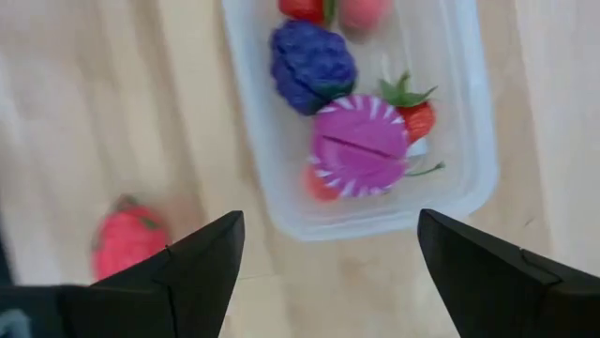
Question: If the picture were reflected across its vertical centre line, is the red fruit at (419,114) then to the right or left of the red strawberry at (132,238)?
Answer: left

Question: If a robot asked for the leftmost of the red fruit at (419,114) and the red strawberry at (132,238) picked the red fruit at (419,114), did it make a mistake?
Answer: yes

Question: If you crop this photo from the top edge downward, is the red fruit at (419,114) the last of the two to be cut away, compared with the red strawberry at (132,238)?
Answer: no

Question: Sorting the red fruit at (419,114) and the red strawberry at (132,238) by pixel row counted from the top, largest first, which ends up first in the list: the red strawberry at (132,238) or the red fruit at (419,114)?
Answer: the red strawberry

